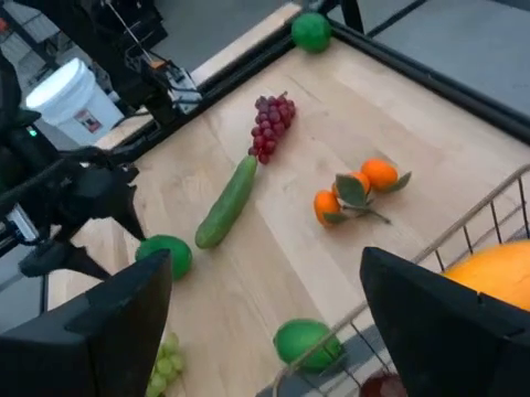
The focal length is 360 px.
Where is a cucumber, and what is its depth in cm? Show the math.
Pixel: (225, 210)
Edge pixels: (201, 248), (256, 161)
Size in pixels = sqrt((256 - 201)**2 + (248 - 161)**2) = 103 px
Physical size ~ 16.1 cm
Depth = focal length * physical size / size in pixels = 360 * 16.1 / 103 = 56.3 cm
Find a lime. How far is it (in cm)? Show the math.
Pixel: (309, 25)
Edge pixels: (292, 32), (330, 32)
Size in pixels = 330 - 292 = 38 px
Physical size ~ 7.1 cm
Depth = focal length * physical size / size in pixels = 360 * 7.1 / 38 = 67.3 cm
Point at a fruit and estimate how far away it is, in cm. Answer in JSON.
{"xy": [520, 270], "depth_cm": 24.4}
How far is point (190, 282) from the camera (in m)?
0.517
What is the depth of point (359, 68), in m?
0.604
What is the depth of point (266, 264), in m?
0.474
